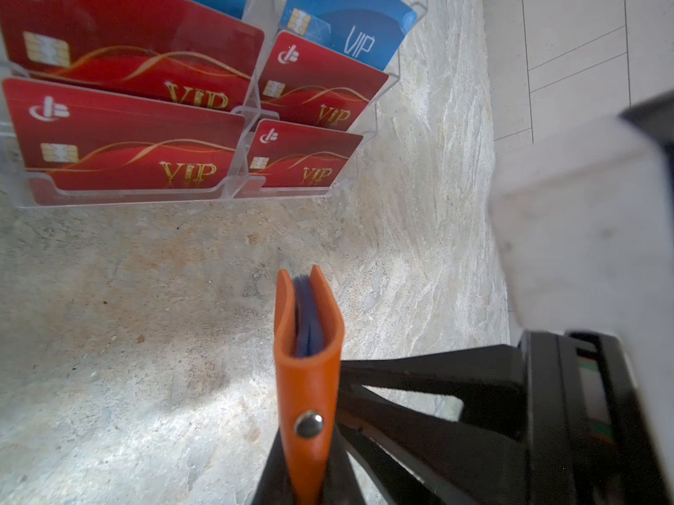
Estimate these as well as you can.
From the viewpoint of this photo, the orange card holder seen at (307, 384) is 6 cm away.
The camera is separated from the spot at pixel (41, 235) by 11 cm.
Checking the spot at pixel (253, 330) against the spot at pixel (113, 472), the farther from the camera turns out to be the spot at pixel (253, 330).
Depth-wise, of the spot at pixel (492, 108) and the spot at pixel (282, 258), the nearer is the spot at pixel (282, 258).
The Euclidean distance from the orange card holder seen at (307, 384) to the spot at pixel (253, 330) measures 14 cm.
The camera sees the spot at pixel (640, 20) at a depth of 51 cm.
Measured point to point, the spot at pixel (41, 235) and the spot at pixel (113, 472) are 11 cm apart.
